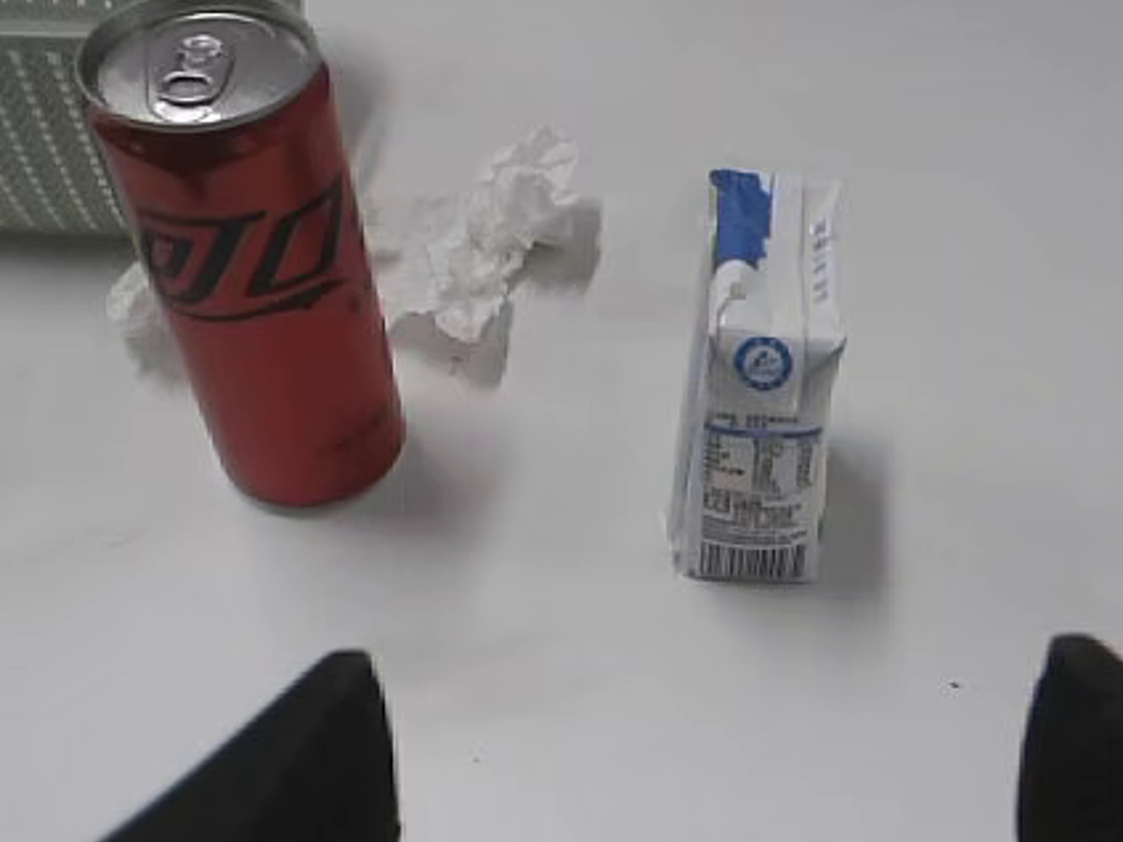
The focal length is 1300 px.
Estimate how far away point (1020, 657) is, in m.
0.378
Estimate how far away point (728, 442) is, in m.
0.337
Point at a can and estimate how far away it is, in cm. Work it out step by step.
Location: (208, 96)
Edge pixels: (152, 283), (356, 206)
Size in the image = √((356 - 152)² + (283 - 206)²) = 218 px
Real size ≈ 5.3 cm
Depth = focal length × real size / size in the image = 1300 × 5.3 / 218 = 31.6 cm
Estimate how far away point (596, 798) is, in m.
0.342
